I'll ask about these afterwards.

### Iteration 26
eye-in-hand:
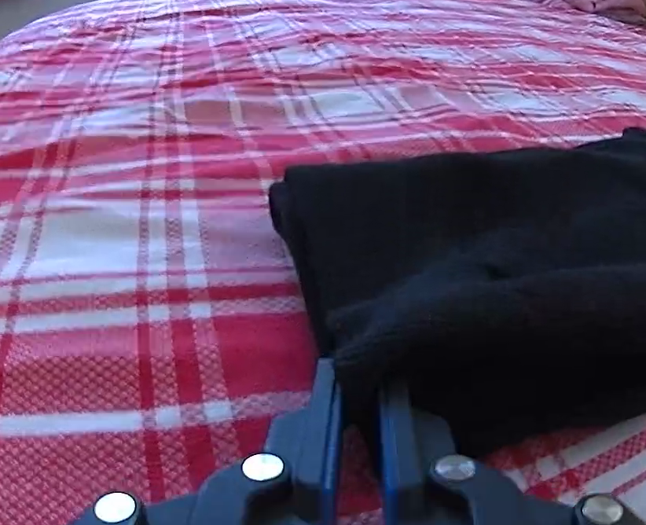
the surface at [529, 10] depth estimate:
102 centimeters

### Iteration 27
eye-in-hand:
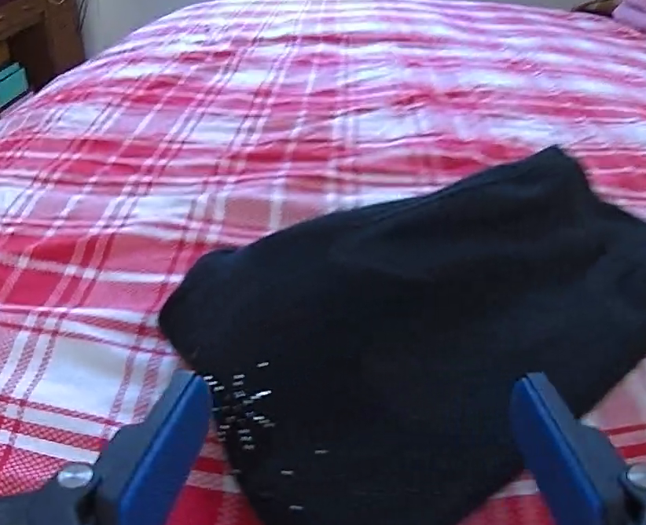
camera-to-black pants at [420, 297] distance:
23 centimeters
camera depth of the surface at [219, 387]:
20 centimeters
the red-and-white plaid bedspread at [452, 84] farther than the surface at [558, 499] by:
49 centimeters
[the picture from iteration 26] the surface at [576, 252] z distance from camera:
18 centimeters
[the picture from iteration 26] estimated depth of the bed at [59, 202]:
19 centimeters
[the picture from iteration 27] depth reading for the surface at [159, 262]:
28 centimeters
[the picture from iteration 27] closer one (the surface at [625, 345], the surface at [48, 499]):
the surface at [48, 499]
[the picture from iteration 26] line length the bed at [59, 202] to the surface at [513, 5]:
127 centimeters
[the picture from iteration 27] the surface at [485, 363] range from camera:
21 centimeters
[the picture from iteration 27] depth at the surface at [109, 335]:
23 centimeters
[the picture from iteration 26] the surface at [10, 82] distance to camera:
38 centimeters
